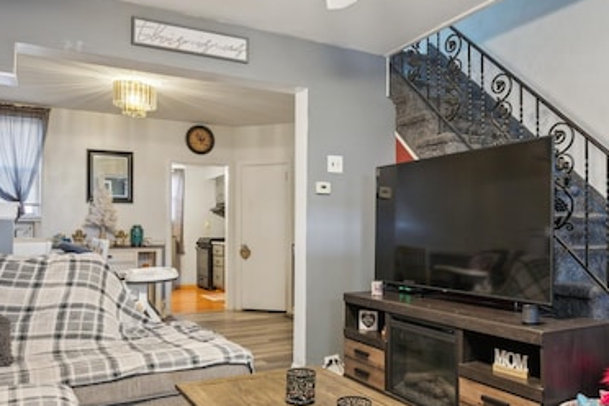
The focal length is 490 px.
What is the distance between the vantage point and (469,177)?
2705mm

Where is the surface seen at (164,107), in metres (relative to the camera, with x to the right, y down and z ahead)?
(-1.65, -1.13, 5.95)

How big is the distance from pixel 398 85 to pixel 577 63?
4.23 ft

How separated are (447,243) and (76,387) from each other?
2002 millimetres

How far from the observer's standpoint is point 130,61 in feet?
10.0

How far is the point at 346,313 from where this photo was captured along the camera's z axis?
3.28 metres

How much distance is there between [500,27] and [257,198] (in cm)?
363

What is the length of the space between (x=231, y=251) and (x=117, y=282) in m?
3.75

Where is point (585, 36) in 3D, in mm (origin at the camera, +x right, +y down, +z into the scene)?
(1998, -1175, 3475)

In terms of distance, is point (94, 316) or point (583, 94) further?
point (583, 94)

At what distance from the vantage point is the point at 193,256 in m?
9.23

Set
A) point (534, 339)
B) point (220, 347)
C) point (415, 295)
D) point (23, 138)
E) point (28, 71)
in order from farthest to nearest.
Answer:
point (23, 138)
point (28, 71)
point (415, 295)
point (220, 347)
point (534, 339)

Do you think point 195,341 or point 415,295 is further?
point 415,295

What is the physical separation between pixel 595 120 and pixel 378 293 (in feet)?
6.40

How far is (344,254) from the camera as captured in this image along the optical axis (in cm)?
370

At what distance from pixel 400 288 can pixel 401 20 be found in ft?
5.77

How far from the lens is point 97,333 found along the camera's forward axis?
2.48m

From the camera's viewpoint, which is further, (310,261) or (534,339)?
(310,261)

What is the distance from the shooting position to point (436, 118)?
3.73 metres

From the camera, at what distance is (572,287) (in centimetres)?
257

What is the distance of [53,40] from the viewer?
285 centimetres

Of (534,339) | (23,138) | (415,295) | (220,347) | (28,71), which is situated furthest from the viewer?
(23,138)

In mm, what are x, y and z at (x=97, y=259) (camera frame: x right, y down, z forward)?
(-1149, 319, 2778)
